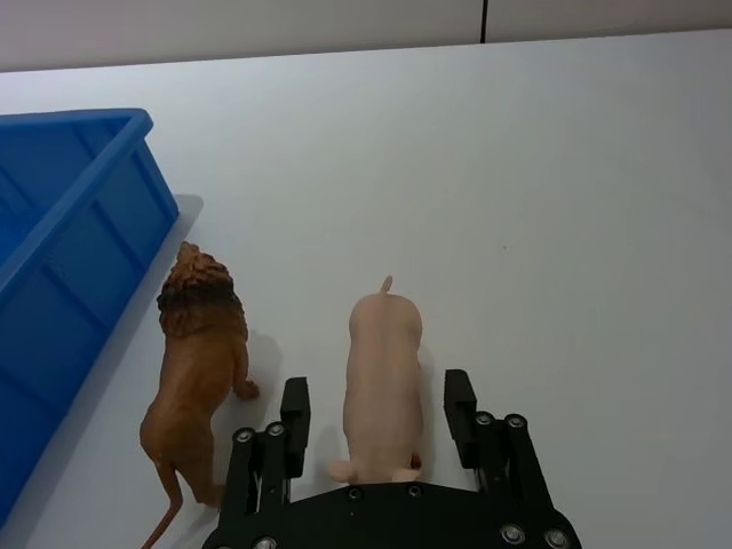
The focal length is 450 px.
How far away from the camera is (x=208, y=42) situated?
1.619 ft

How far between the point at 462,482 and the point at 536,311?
95 millimetres

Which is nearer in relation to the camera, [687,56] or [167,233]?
[167,233]

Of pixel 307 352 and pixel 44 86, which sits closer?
pixel 307 352

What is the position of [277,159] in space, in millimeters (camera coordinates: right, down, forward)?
(-67, -90, 351)

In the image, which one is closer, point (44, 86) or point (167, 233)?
point (167, 233)

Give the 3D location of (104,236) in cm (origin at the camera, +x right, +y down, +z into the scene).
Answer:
(-13.8, -2.1, 23.9)

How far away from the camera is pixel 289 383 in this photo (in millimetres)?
163

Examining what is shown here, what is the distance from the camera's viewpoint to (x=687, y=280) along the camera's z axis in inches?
9.17

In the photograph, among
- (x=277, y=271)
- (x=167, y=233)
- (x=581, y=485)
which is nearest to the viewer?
(x=581, y=485)

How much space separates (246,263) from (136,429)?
11.0 cm

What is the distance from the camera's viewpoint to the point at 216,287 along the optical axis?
178mm

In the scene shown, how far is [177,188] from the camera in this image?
0.339 m

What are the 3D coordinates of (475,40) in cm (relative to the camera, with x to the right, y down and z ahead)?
(11.3, -23.9, 45.5)

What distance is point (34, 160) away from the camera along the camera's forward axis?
11.71 inches

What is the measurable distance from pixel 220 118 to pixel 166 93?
0.310 feet

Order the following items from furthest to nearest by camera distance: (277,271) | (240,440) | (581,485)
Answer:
(277,271) > (581,485) > (240,440)

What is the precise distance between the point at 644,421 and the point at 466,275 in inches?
4.25

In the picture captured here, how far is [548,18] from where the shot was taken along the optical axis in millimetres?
431

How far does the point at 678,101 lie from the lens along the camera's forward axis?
1.129ft

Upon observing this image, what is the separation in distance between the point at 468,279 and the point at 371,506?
16.1cm

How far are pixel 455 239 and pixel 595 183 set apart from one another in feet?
0.344

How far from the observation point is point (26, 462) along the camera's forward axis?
7.66 inches
